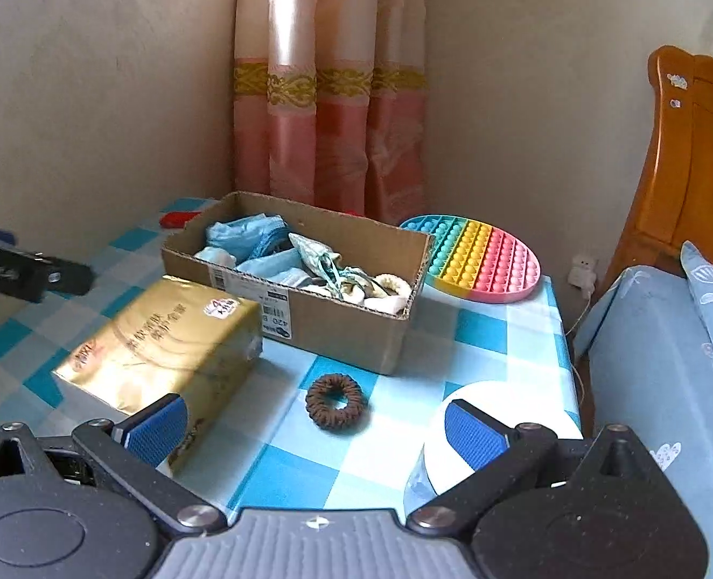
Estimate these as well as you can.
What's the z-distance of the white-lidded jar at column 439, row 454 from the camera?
19.2 centimetres

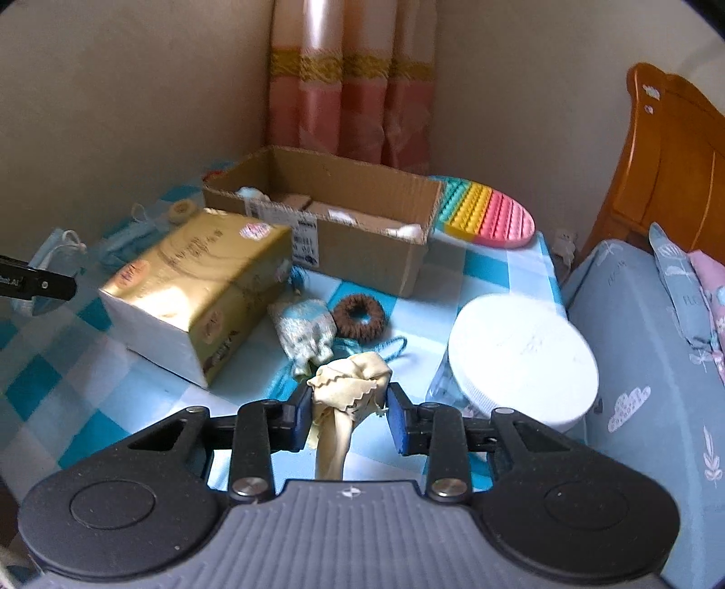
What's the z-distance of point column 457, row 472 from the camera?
6.2 centimetres

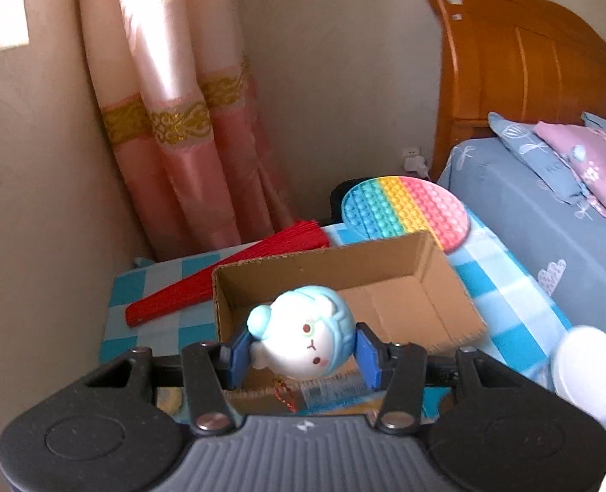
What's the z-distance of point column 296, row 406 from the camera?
22.9 centimetres

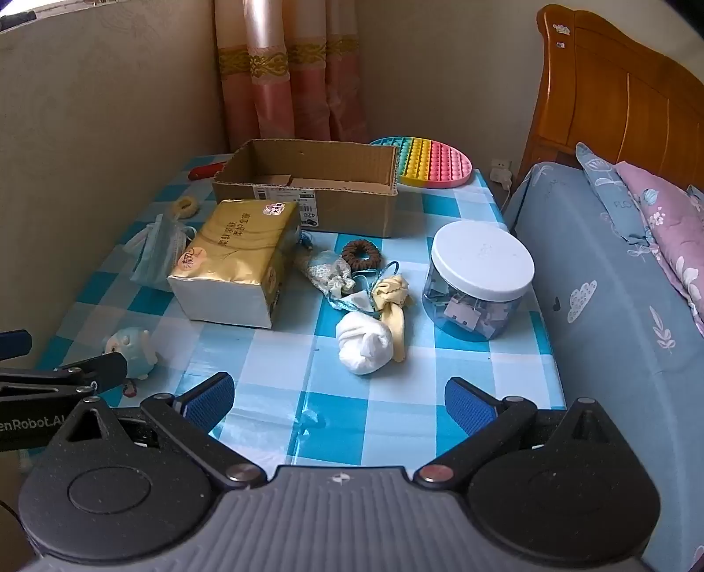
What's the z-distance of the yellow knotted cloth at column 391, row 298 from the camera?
29.2 centimetres

